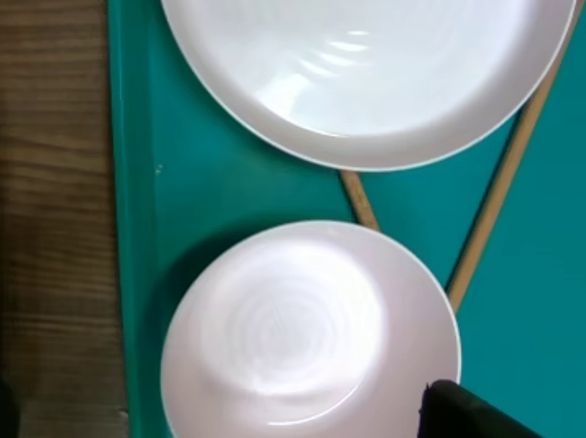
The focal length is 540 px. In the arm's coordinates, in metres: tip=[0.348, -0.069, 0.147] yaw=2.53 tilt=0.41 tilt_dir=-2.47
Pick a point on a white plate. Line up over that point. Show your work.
White plate: at (368, 25)
Going straight down, the gripper lands at: (178, 265)
Error right in the image ≈ 0.085 m
Error up in the image ≈ 0.111 m
Image right, in the arm's axes = (cos(yaw), sin(yaw)) = (cos(2.53), sin(2.53)) = (-0.819, 0.574)
Image up, in the arm's axes = (-sin(yaw), cos(yaw)) = (-0.574, -0.819)
Move = error right × image right + error up × image up = 0.085 × (-0.819, 0.574) + 0.111 × (-0.574, -0.819) = (-0.133, -0.042) m
Target = tip + move = (0.348, -0.069) + (-0.133, -0.042) = (0.215, -0.111) m
Distance to move = √((-0.133)² + (-0.042)²) = 0.139 m
Lined up already (within 0.02 m)? 0.139 ≥ 0.02, so no
